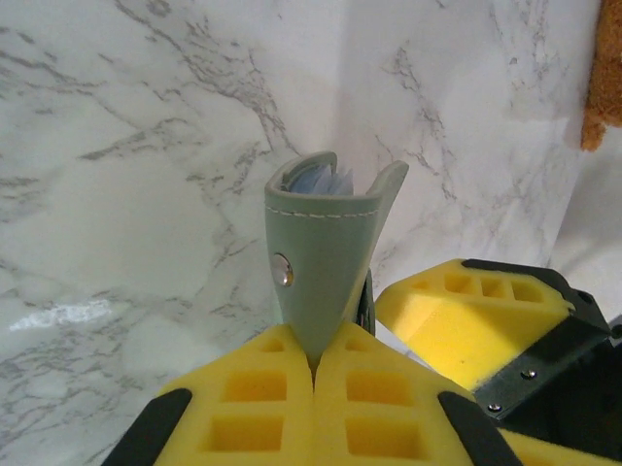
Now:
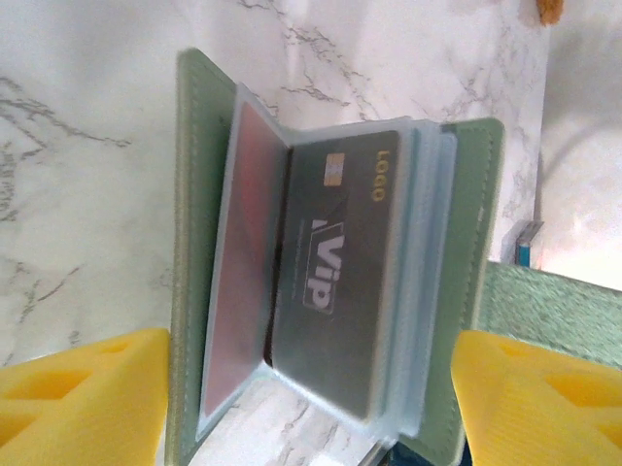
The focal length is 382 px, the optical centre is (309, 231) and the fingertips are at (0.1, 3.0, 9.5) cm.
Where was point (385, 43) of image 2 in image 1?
[474, 134]
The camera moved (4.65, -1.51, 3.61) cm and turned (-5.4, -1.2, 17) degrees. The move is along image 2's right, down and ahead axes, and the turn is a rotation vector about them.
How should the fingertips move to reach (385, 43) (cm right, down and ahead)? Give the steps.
Same point in image 1: (474, 134)
Lens distortion: small
With the camera's turn undone = (474, 134) rotated by (5.4, 1.2, -17) degrees = (447, 46)
Disparity in x = 447 - 385 = 62 px
Pixels from centre = 447 - 309 = 138 px
Depth = (focal length * move right - pixels from centre * move ahead) / disparity = (382 * 4.65 - 138 * 3.61) / 62 = (1776.3 - 498.18) / 62 = 1278.12 / 62 = 20.6 cm
Right of the camera: about 4.1 cm
Down from the camera: about -10.3 cm
Offset = (right, down, depth) - fingertips = (4.1, -10.3, 20.6) - (0.1, 3.0, 9.5) = (4.0, -13.3, 11.1) cm
Would closing now pinch that exact spot? no
